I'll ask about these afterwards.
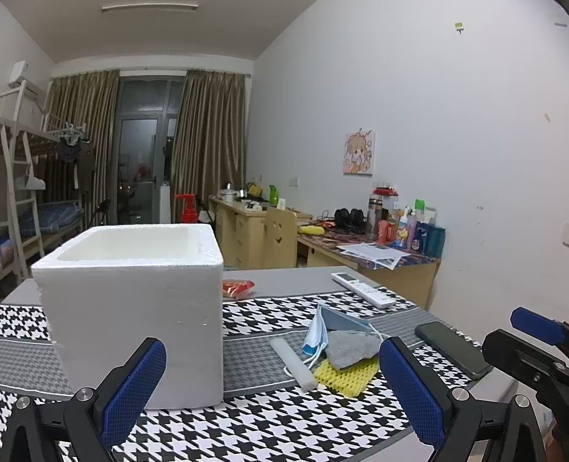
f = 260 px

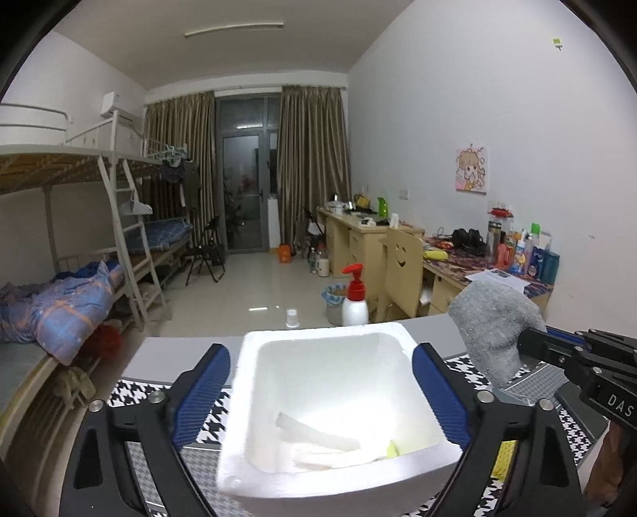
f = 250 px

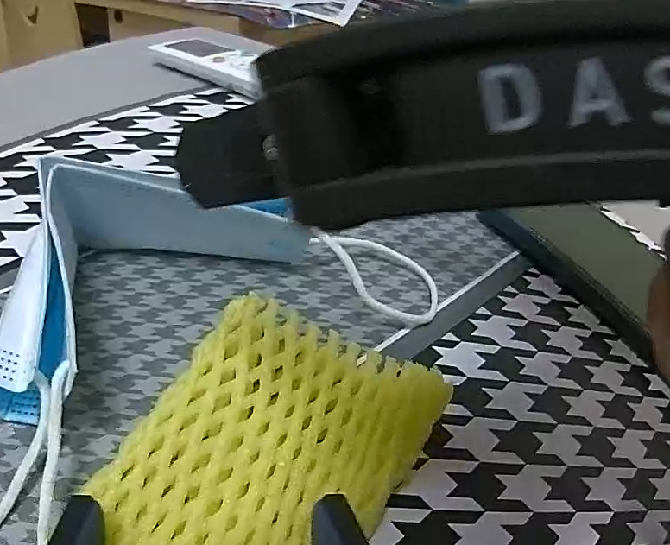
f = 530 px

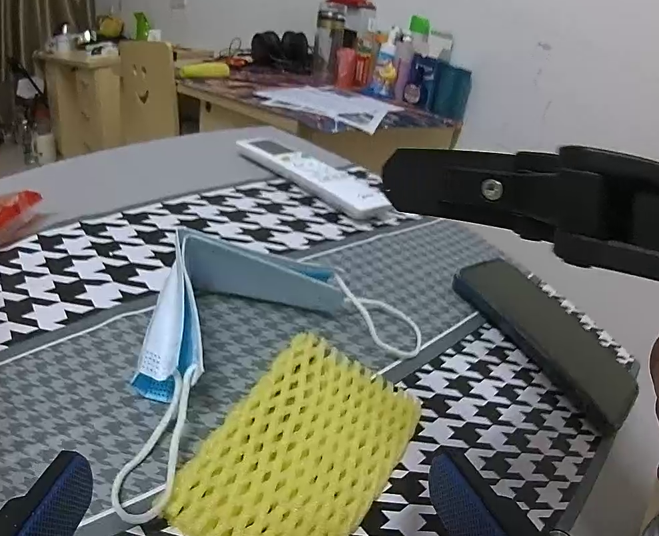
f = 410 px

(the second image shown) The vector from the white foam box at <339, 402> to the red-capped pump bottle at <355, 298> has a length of 0.15 metres.
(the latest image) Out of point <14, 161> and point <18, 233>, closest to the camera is point <18, 233>.
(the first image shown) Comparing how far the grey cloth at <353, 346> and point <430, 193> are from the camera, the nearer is the grey cloth at <353, 346>.
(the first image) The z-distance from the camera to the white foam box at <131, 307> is 0.17 metres.
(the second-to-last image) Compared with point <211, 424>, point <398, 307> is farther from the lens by 0.07 metres.
